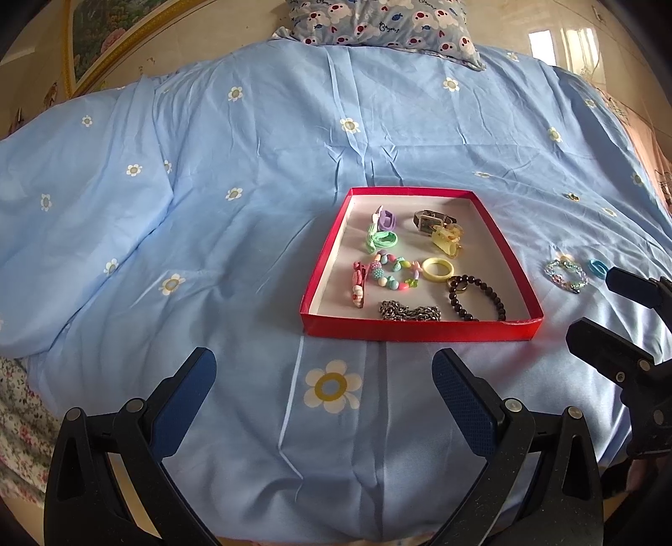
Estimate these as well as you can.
- What distance is pixel (338, 262) from the camera at?
- Roughly 29.8 centimetres.
- I'd like to know which is nearer the camera: pixel (350, 383) or pixel (389, 448).
- Pixel (389, 448).
- Pixel (180, 144) — depth?
- Roughly 62.9 centimetres.
- Report the depth value at pixel (218, 454).
- Roughly 14.4 centimetres.
